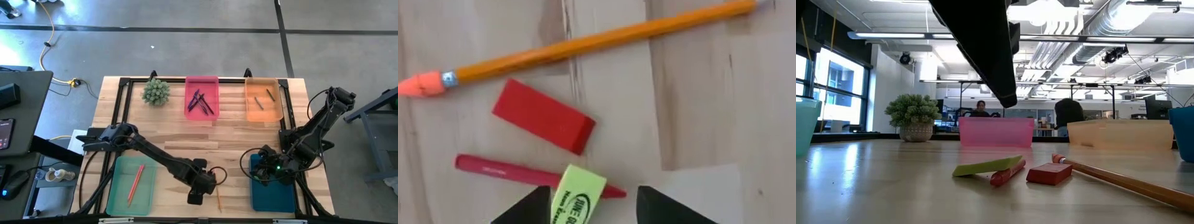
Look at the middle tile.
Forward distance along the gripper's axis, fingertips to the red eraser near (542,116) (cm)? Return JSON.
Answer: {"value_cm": 5.8}
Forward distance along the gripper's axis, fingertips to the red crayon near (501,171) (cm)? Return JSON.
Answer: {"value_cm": 4.9}
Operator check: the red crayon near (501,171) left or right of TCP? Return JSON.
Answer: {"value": "left"}
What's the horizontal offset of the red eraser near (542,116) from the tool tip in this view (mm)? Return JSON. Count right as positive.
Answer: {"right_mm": -24}
